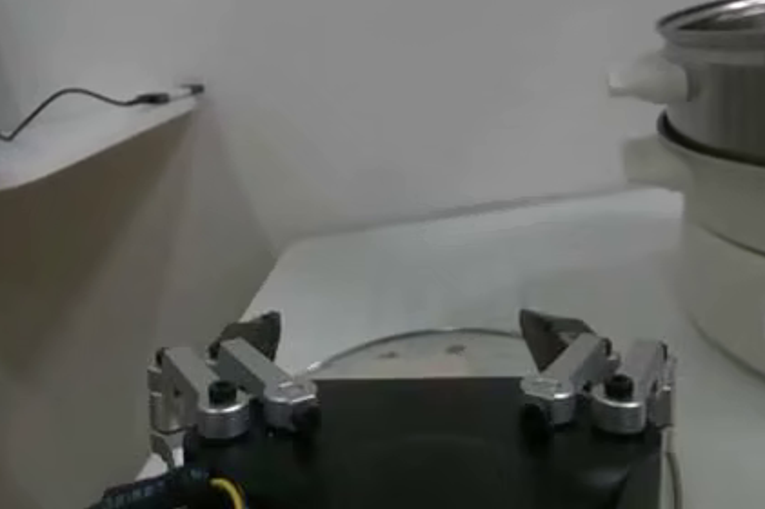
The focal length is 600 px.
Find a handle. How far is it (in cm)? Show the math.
Pixel: (653, 79)
Edges: (616, 71), (688, 84)
Apparent span = √((688 − 616)² + (84 − 71)²) = 73 px
Real span ≈ 4.6 cm
Depth = focal length × real span / apparent span = 600 × 4.6 / 73 = 37.8 cm
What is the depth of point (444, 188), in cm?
75.8
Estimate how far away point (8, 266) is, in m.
0.888
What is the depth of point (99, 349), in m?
0.906
